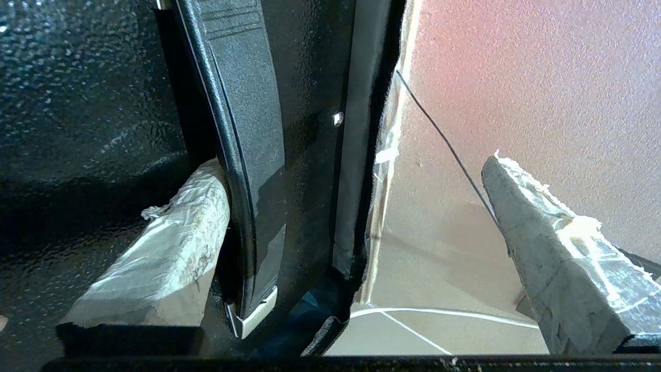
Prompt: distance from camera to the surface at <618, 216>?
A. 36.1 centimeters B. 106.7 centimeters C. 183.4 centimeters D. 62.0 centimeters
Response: A. 36.1 centimeters

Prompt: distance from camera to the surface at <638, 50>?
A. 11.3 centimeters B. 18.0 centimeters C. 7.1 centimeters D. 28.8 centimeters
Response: D. 28.8 centimeters

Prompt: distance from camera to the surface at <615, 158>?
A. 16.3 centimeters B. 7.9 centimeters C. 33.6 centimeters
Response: C. 33.6 centimeters

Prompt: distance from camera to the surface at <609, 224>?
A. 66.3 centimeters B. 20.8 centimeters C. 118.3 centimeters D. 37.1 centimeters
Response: D. 37.1 centimeters

